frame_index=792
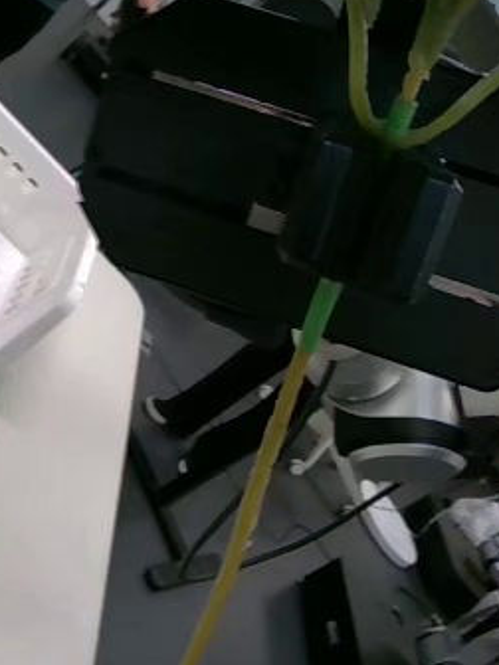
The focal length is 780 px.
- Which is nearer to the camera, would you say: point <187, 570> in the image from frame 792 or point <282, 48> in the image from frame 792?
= point <282, 48> in the image from frame 792
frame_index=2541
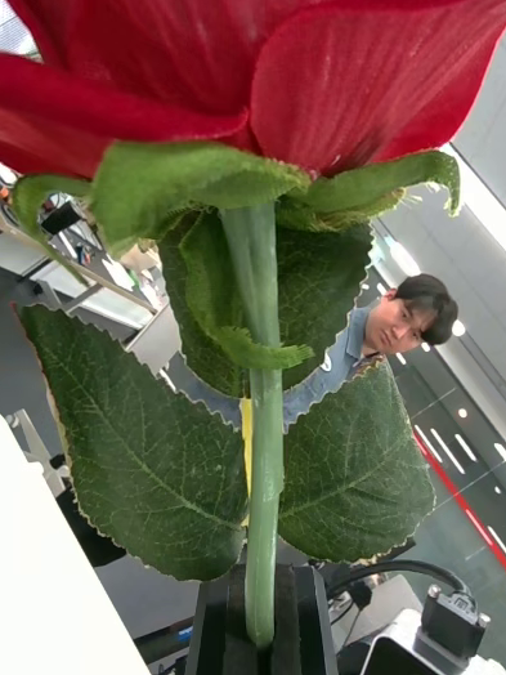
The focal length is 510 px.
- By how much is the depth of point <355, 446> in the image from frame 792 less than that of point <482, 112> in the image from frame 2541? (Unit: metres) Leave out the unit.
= 2.3
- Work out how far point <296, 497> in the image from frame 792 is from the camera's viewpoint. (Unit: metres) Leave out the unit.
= 3.3
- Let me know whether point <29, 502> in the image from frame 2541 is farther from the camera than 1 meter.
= nope
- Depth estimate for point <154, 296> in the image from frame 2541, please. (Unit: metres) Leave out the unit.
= 3.1
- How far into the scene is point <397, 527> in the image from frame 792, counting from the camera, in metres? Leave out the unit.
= 4.0
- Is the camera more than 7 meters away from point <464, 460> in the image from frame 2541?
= nope
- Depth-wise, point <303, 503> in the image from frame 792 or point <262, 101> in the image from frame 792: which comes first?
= point <262, 101> in the image from frame 792
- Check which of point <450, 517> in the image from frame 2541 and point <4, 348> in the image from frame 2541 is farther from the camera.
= point <450, 517> in the image from frame 2541
